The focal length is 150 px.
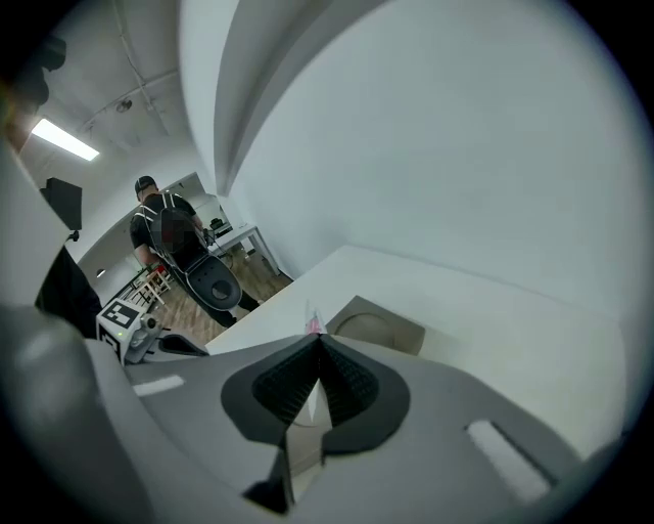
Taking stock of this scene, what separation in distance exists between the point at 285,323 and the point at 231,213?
3268 mm

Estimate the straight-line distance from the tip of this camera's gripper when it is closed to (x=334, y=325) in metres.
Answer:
0.12

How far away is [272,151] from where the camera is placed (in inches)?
23.69

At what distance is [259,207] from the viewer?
49.37 inches

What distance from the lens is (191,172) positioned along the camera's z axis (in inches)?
91.88

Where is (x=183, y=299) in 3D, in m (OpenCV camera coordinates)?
(-3.126, 0.892, 2.677)

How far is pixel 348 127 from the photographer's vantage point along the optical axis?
0.30 metres

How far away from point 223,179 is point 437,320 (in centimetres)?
237.3

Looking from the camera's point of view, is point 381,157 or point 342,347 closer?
point 342,347

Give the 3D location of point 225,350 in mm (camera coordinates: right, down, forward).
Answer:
(-244, 226, 311)

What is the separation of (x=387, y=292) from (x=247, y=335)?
1.143ft

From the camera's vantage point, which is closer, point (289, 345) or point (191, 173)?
point (289, 345)

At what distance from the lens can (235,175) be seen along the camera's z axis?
1.32 meters

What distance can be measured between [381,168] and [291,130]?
360 mm

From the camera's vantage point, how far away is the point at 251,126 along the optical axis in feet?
1.95

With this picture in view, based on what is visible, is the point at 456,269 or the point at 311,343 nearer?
the point at 311,343

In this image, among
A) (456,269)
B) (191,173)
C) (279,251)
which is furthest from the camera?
(191,173)

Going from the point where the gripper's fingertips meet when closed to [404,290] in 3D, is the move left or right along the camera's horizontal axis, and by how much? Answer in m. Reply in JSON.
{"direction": "right", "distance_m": 0.177}

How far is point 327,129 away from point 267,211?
0.91 m

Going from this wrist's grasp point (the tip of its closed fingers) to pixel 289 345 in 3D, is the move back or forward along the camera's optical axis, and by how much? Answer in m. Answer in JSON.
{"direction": "back", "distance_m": 0.019}

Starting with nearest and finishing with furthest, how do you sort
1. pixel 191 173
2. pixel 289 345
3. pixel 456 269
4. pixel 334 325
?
pixel 289 345 < pixel 334 325 < pixel 456 269 < pixel 191 173

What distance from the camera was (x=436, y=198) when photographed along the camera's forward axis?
25.2cm

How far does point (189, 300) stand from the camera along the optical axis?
8.296 feet

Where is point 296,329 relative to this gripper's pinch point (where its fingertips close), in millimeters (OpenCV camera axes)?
(-51, 98, 208)

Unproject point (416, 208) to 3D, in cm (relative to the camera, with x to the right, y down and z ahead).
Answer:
(20.3, -11.2, 30.0)

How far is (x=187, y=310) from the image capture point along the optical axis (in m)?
2.21

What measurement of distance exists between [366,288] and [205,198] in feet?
15.69
